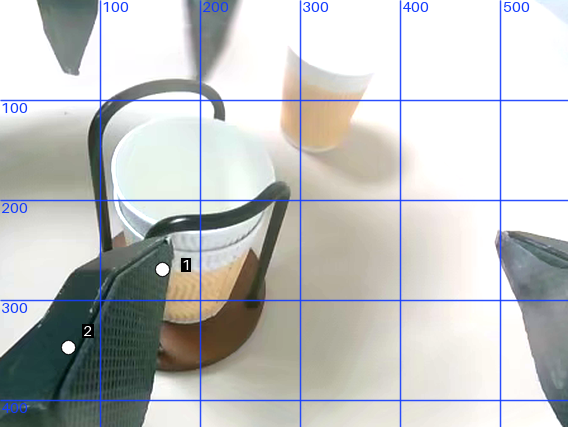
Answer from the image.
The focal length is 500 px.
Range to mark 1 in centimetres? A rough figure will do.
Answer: The camera is 10 cm from mark 1.
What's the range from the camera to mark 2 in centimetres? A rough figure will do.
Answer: Estimated at 6 cm.
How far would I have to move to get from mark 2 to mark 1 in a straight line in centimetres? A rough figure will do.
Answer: About 3 cm.
